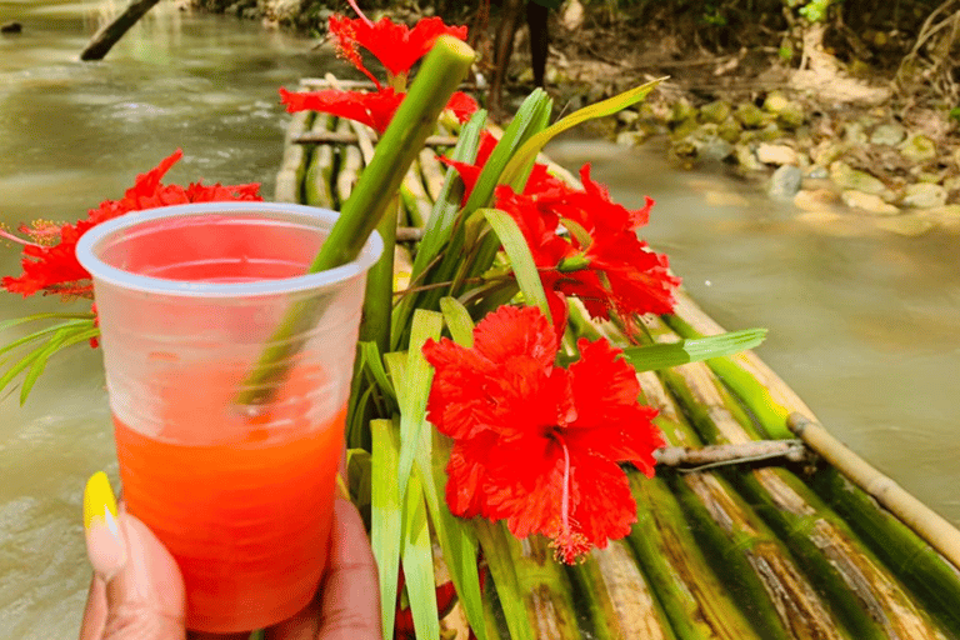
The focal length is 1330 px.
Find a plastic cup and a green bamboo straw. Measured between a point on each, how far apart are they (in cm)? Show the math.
Plastic cup: pixel (196, 379), depth: about 34.8 cm
Green bamboo straw: pixel (365, 204), depth: about 35.1 cm
Offset in the image plane: about 6.4 cm
Depth offset = 35.1 - 34.8 = 0.3 cm
Distance = sqrt(offset in the image plane^2 + depth offset^2) = sqrt(6.4^2 + 0.3^2) = 6.4 cm
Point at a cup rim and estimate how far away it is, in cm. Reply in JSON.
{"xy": [220, 288], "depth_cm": 33.2}
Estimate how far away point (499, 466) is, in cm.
41.1
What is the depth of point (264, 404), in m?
0.355
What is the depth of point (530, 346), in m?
0.411
